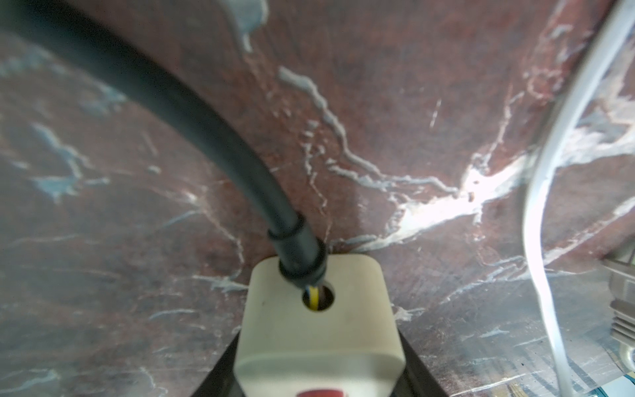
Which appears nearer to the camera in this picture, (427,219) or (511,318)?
(427,219)

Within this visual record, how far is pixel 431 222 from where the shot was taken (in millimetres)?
81

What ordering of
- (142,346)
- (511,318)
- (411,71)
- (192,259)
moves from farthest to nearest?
(511,318), (142,346), (192,259), (411,71)

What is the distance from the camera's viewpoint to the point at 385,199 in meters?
0.071

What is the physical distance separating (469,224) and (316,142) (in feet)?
0.227

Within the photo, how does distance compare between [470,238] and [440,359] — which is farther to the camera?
[440,359]

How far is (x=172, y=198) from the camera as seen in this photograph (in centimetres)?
5.9

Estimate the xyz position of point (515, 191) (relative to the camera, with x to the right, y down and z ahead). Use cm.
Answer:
(7.1, -0.2, 8.0)

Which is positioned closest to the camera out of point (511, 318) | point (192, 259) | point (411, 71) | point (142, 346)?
point (411, 71)

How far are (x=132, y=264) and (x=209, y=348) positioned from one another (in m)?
0.059

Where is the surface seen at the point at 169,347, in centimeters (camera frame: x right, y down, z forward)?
(-6.6, 6.2, 9.9)

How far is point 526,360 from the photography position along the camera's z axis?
0.692ft

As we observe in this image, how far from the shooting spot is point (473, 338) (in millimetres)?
156

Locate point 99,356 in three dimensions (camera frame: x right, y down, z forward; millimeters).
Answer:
(-92, 63, 94)

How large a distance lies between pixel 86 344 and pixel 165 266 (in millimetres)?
56

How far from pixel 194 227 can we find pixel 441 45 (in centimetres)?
7.7

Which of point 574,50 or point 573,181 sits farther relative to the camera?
point 573,181

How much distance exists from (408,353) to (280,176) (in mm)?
74

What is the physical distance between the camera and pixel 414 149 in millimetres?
63

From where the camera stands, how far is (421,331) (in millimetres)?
135

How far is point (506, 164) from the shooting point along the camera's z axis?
72 millimetres

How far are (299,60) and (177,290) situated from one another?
0.081 m

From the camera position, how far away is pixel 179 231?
6.5 cm
